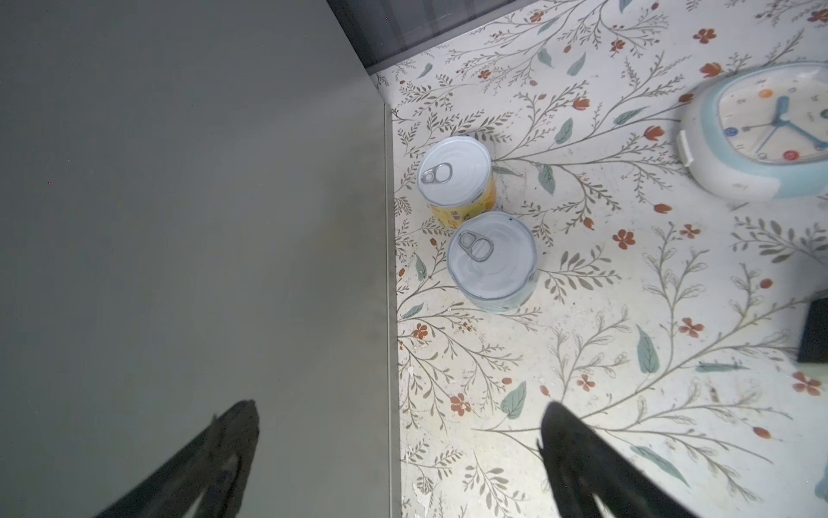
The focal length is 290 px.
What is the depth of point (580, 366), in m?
0.249
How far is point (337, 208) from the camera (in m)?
0.260
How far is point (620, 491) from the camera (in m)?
0.063
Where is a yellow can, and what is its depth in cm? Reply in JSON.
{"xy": [455, 178], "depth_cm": 28.6}
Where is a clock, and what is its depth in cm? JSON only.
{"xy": [737, 143], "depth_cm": 22.7}
